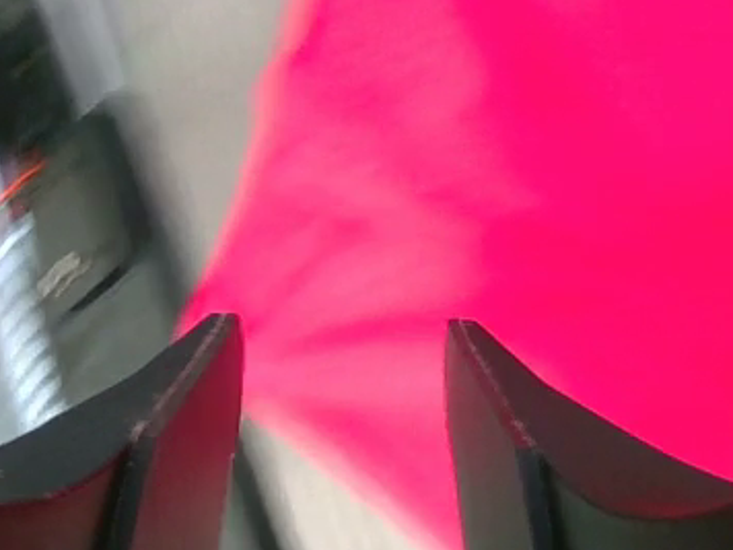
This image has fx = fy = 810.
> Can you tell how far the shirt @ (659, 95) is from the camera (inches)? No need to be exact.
7 inches, roughly.
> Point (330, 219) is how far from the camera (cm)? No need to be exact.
Roughly 24 centimetres from the viewpoint.
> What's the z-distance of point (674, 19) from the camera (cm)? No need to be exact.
That's 17 centimetres.
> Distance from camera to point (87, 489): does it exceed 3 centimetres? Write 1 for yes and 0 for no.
1
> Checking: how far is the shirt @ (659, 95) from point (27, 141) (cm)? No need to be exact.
About 26 centimetres, straight-line.
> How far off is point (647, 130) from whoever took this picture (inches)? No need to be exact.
Estimated at 7 inches.
